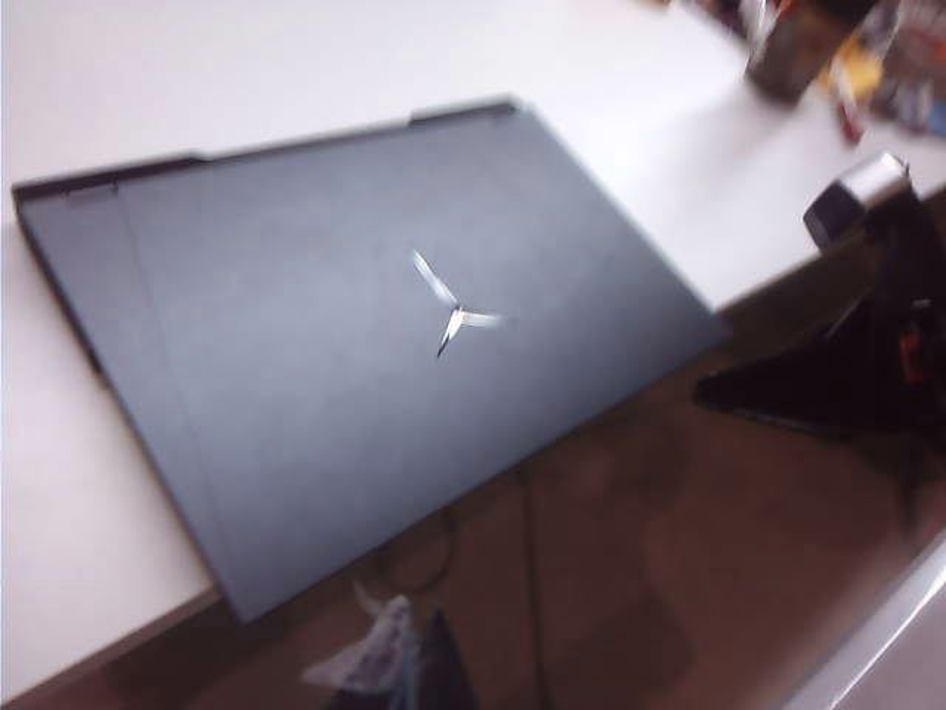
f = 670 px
Please estimate the fingertips' distance from the laptop. 0.290 meters
